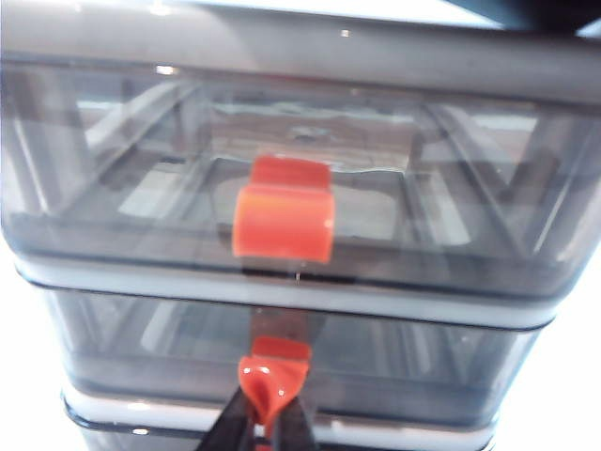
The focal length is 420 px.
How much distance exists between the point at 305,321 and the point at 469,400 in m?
0.051

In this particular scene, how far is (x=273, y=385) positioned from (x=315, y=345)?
13 mm

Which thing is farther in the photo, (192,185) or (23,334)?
(23,334)

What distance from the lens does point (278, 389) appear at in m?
0.096

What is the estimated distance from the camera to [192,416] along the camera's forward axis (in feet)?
0.379

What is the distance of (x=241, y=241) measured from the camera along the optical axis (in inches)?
2.78

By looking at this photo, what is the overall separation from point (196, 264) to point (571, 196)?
0.073 meters

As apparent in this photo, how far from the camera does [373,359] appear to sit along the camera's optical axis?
0.343ft

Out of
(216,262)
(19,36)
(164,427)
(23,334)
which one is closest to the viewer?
(19,36)

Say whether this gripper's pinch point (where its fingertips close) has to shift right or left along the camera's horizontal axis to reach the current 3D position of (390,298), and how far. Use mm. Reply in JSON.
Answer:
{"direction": "right", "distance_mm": 27}

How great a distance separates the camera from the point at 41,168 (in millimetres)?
79

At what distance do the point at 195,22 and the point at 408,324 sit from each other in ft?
0.241

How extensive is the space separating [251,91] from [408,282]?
0.163 feet

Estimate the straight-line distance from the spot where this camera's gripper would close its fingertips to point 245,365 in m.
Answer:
0.010

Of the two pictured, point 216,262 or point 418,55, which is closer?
point 418,55

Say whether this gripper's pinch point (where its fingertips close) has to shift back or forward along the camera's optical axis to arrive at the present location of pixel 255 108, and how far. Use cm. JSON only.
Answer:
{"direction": "back", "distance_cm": 2.3}

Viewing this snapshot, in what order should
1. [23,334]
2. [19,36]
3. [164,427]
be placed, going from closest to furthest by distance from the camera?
1. [19,36]
2. [164,427]
3. [23,334]

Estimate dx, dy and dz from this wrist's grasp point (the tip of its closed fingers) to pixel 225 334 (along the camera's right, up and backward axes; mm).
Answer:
(-10, 12, -6)

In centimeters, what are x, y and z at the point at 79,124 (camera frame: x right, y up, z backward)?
(-4.0, 1.8, -7.4)

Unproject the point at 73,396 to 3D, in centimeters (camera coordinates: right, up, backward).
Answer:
(-6.3, -4.5, -11.4)

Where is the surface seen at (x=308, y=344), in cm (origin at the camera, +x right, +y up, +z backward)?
(0.0, -2.8, -10.2)

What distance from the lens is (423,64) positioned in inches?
2.65

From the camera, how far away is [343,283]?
0.297ft

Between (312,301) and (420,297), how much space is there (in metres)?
0.023

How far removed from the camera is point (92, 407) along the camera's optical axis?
11.5 centimetres

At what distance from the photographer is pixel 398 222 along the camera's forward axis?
0.272 ft
